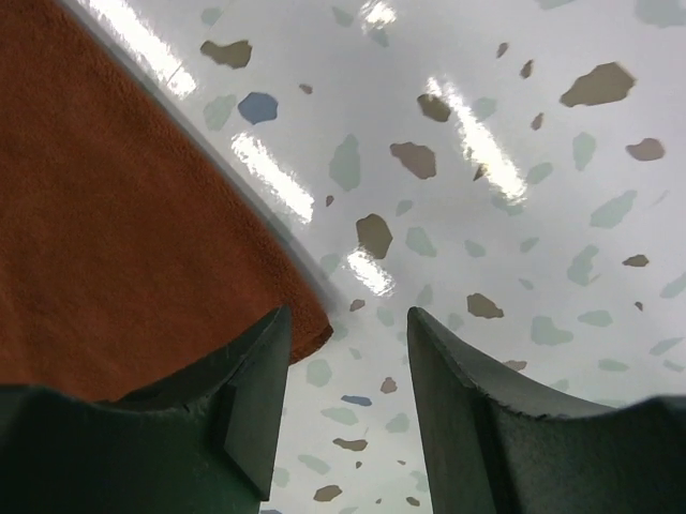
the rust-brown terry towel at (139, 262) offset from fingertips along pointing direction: 0.042 m
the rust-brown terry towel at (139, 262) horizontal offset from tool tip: 0.096 m left
